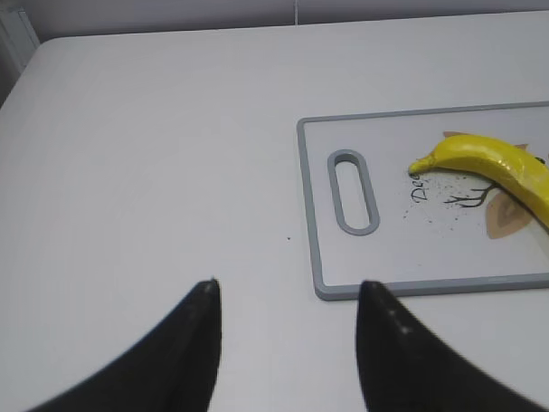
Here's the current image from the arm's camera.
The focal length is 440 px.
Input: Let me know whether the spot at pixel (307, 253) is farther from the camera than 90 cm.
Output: No.
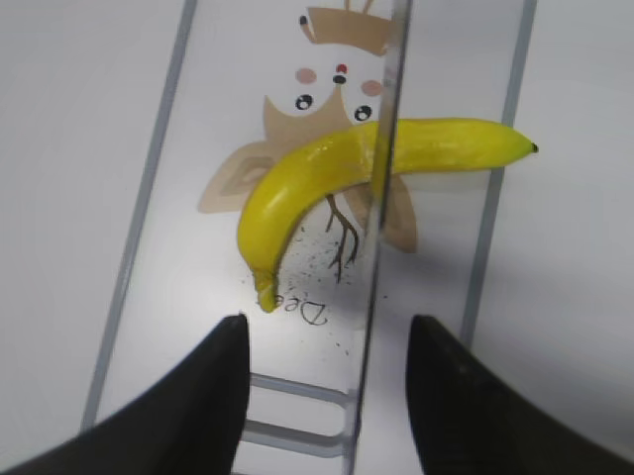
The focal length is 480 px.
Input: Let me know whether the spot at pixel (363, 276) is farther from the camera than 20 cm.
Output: Yes.
